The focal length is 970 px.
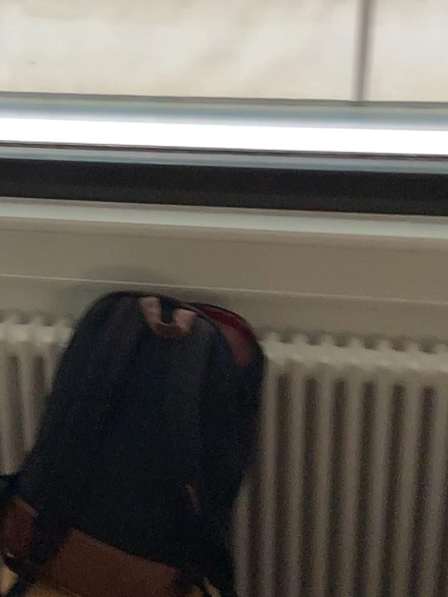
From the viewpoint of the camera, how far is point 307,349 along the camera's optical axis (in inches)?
62.2

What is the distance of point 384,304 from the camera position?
5.17ft

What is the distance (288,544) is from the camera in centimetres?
178

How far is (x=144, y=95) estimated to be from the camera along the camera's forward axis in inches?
69.9

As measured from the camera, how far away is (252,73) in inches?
68.4

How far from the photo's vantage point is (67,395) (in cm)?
142

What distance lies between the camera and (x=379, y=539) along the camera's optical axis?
1730 millimetres

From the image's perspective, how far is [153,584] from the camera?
1.39m

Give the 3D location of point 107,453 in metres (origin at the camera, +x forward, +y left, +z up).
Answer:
(1.41, 0.17, -0.22)

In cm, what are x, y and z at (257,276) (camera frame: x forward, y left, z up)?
(157, -5, 3)

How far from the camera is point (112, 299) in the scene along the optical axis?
146 centimetres

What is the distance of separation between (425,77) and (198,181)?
1.48 feet

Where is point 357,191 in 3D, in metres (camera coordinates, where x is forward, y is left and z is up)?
(1.59, -0.22, 0.18)
